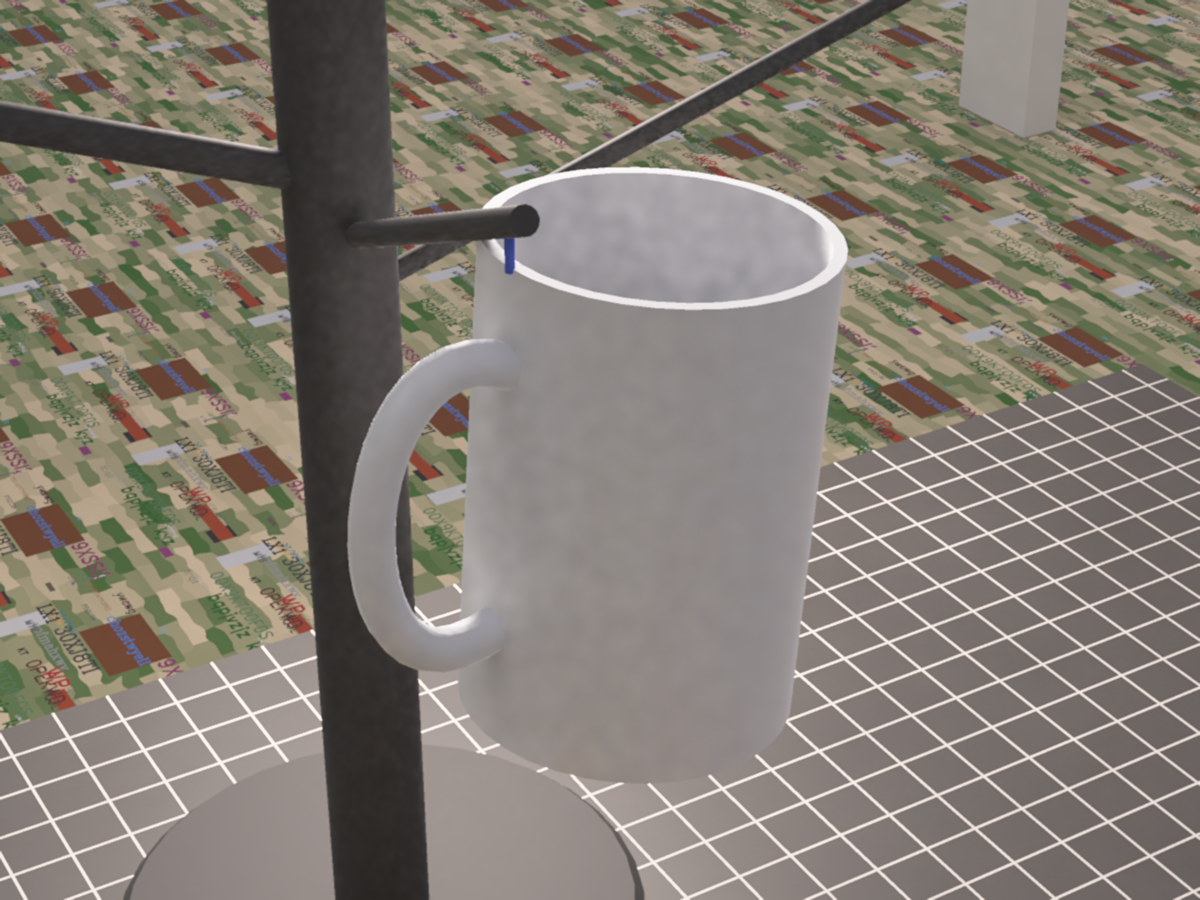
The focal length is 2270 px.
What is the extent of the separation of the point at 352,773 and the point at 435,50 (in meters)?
2.749

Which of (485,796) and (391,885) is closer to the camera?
(391,885)

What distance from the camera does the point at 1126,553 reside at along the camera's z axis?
866 mm

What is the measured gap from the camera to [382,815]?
64.3cm

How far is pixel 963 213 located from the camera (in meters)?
2.804

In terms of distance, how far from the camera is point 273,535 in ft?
7.099

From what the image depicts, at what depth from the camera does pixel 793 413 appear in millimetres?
475

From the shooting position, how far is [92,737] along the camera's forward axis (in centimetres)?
76.8

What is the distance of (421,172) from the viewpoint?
9.558 ft

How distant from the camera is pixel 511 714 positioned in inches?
19.94

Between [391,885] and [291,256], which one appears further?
[391,885]

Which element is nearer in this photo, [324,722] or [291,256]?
[291,256]

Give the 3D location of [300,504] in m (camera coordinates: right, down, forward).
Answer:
(-0.291, 0.053, 2.213)

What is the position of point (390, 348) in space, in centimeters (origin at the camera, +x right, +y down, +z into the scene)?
(-5.3, -2.6, 57.5)

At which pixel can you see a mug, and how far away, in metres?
[624,473], 0.468 metres

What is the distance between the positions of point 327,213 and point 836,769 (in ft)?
0.977

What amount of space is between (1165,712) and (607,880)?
21.8 cm

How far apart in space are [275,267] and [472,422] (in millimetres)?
2214
